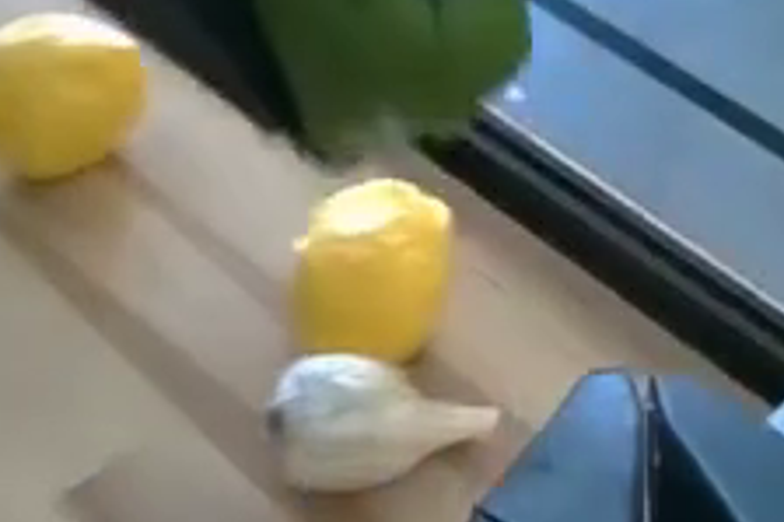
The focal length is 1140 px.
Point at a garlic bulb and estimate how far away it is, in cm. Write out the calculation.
Position in the image: (358, 425)
Opposite edges: (383, 366), (383, 481)
Apparent span = 481 - 366 = 115 px
Physical span: about 3.1 cm
Distance from the camera = focal length * physical span / apparent span = 1140 * 3.1 / 115 = 30.7 cm
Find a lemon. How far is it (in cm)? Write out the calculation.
Position in the image: (54, 82)
Opposite edges: (50, 15), (50, 176)
Apparent span = 176 - 15 = 161 px
Physical span: about 5.3 cm
Distance from the camera = focal length * physical span / apparent span = 1140 * 5.3 / 161 = 37.5 cm
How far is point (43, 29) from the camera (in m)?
0.371
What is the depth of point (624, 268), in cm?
40.0
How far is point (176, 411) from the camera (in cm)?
32.9
